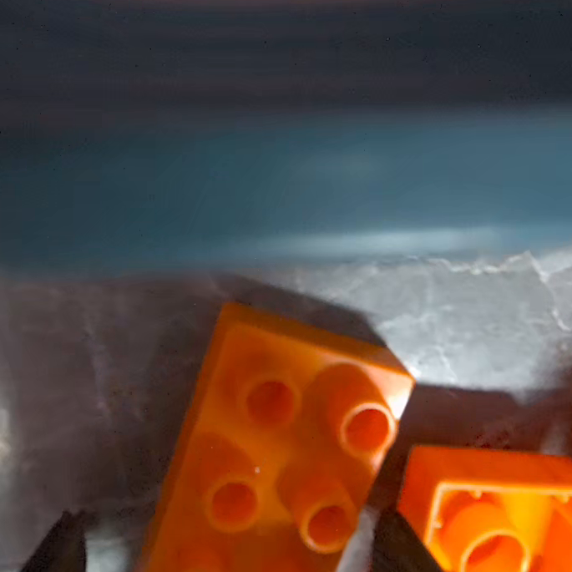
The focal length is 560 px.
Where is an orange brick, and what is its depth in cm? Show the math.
Pixel: (299, 400)
Opposite edges: (163, 492), (340, 552)
Size in pixels = sqrt((340 - 163)^2 + (552 - 492)^2) = 187 px
Actual size: about 2.8 cm
Depth = focal length * actual size / size in pixels = 560 * 2.8 / 187 = 8.4 cm
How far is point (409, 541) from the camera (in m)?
0.084
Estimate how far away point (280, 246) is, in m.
0.091
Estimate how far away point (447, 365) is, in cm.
10.1
